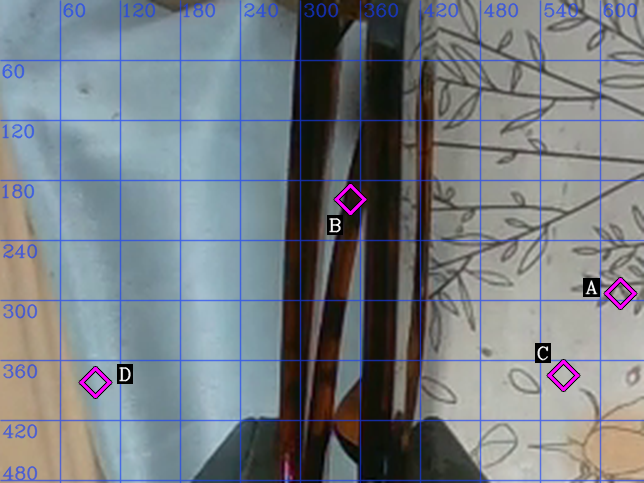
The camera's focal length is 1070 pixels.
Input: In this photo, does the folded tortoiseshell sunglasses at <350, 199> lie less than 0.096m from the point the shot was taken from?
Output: No.
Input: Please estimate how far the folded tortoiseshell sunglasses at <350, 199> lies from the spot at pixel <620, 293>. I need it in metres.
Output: Around 0.064m.
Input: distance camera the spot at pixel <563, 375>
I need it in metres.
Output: Around 0.181m.
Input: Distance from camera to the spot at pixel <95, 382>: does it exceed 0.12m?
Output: Yes.
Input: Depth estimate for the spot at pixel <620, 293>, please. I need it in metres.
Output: Around 0.173m.
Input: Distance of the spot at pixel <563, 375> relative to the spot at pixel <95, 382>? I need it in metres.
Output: Around 0.080m.
